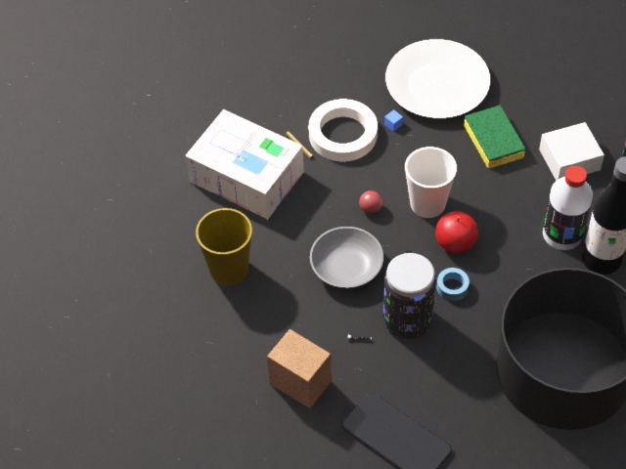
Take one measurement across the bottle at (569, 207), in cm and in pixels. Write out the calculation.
True size ≈ 5.9 cm
Edge pixels: (549, 203), (588, 212)
Apparent size = sqrt((588 - 549)^2 + (212 - 203)^2) = 40 px
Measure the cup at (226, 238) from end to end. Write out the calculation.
True size ≈ 11.3 cm
Edge pixels: (215, 210), (242, 279)
Apparent size = sqrt((242 - 215)^2 + (279 - 210)^2) = 74 px
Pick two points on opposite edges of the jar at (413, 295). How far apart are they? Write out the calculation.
True size ≈ 6.9 cm
Edge pixels: (385, 294), (433, 297)
Apparent size = sqrt((433 - 385)^2 + (297 - 294)^2) = 48 px
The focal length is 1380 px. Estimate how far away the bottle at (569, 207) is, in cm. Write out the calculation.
Depth = focal length * true size / apparent size = 1380 * 5.9 / 40 = 203.6 cm
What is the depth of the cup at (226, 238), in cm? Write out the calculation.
Depth = focal length * true size / apparent size = 1380 * 11.3 / 74 = 210.7 cm
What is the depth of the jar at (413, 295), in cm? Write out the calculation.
Depth = focal length * true size / apparent size = 1380 * 6.9 / 48 = 198.4 cm
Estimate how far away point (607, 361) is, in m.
1.99
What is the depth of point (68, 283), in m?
2.09
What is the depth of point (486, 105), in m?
2.28
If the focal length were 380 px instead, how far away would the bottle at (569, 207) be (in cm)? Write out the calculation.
Depth = focal length * true size / apparent size = 380 * 5.9 / 40 = 56.0 cm
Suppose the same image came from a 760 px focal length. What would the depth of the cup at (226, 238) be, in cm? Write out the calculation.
Depth = focal length * true size / apparent size = 760 * 11.3 / 74 = 116.1 cm
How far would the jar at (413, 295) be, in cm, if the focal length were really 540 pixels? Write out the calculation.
Depth = focal length * true size / apparent size = 540 * 6.9 / 48 = 77.6 cm
